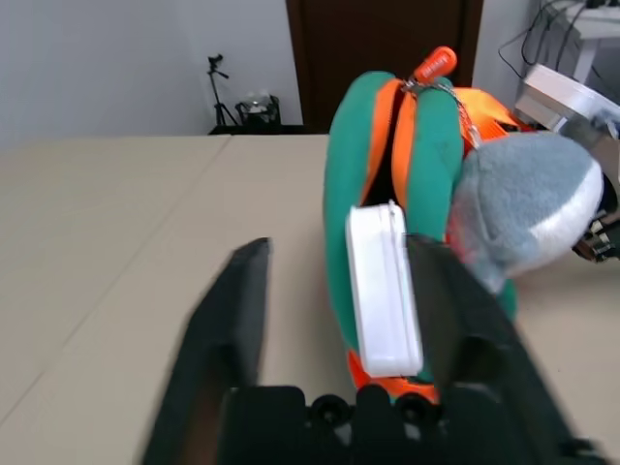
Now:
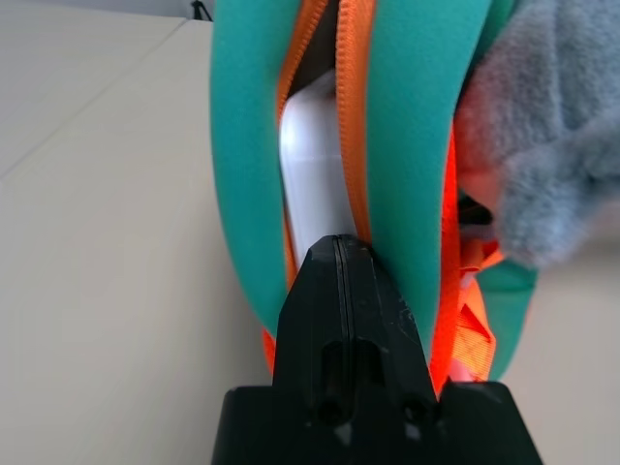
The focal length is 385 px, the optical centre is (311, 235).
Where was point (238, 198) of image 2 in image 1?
[335, 277]
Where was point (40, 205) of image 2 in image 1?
[153, 292]
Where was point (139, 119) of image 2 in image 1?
[210, 220]
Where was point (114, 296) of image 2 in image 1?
hidden
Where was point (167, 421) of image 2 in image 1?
hidden
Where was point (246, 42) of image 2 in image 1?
[336, 207]
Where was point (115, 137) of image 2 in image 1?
[196, 235]
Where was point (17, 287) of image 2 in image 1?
[152, 352]
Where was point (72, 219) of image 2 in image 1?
[178, 300]
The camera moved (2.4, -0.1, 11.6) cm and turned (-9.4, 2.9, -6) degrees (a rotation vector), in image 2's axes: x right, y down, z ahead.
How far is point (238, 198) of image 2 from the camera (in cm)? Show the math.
Same point in image 1: (335, 277)
Lens distortion: small
Corrected for the turn = (335, 277) rotated by (9.4, -2.9, 6) degrees = (314, 215)
Shift in x = 314 - 238 = 76 px
Pixels from centre = 314 - 311 = 3 px
Depth = (focal length * move right - pixels from centre * move ahead) / shift = (385 * 2.4 - 3 * 11.6) / 76 = (924 - 34.8) / 76 = 889.2 / 76 = 11.7 cm
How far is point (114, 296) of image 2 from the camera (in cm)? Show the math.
Same point in image 1: hidden, so can't triangulate
Depth ~ 27.4 cm
